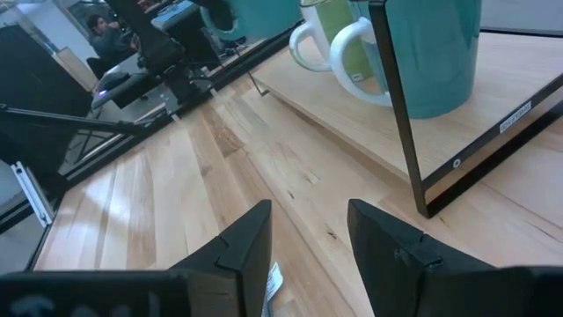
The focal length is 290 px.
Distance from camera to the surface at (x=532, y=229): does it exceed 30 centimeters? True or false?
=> false
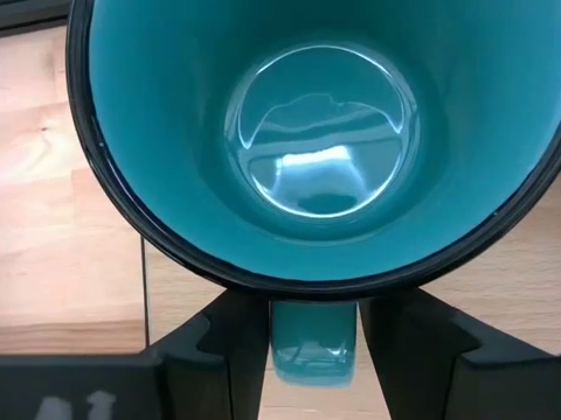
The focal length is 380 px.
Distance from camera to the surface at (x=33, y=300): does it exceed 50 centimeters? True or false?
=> false
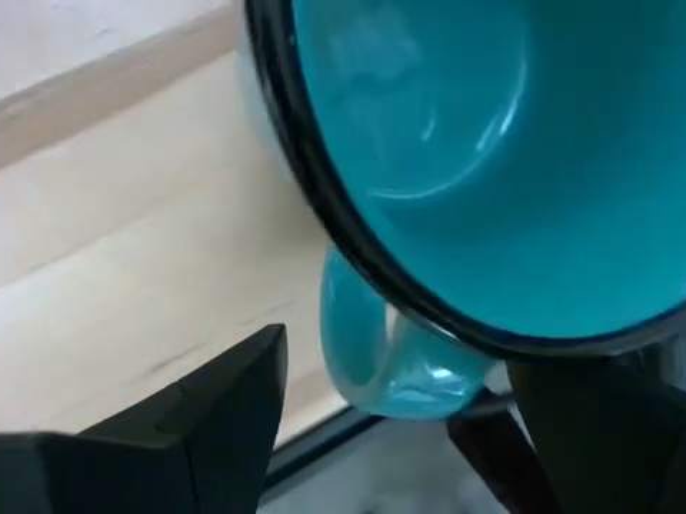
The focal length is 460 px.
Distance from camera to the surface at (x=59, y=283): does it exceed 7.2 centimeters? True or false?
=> true
